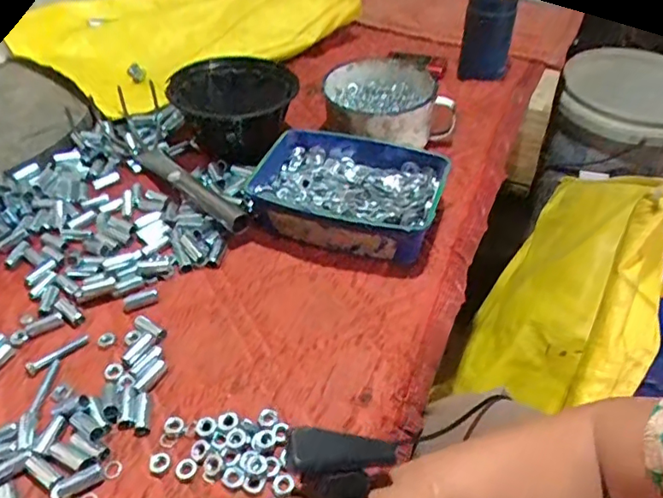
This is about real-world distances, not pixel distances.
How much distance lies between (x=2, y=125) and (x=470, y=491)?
28.15 inches

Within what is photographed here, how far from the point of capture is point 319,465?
0.36m

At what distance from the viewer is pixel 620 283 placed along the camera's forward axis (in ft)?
2.43

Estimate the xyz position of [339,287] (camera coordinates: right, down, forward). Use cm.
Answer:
(0.8, 3.9, 58.5)

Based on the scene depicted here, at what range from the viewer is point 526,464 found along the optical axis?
39.4cm

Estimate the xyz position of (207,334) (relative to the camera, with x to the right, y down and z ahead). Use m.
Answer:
(-0.120, 0.082, 0.547)

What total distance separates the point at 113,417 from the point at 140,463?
4.7 centimetres

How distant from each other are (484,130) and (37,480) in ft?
2.32

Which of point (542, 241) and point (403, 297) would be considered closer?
point (403, 297)

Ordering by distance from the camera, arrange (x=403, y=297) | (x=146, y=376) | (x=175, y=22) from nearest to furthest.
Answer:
(x=146, y=376)
(x=403, y=297)
(x=175, y=22)

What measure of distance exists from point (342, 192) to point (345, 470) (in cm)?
35.4

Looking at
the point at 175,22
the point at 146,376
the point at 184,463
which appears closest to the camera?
the point at 184,463

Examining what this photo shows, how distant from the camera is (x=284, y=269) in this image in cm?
60.0

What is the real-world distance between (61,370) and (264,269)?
0.22m

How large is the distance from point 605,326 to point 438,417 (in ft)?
1.25

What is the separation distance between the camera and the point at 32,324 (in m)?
0.55

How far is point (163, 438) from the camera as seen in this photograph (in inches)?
18.41

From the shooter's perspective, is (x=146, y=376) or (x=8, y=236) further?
(x=8, y=236)

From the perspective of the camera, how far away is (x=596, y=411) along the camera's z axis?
1.338 feet

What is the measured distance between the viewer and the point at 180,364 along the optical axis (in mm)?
518

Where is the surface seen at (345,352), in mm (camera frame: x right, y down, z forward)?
(13, 97, 527)

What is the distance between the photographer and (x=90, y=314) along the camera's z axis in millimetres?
560
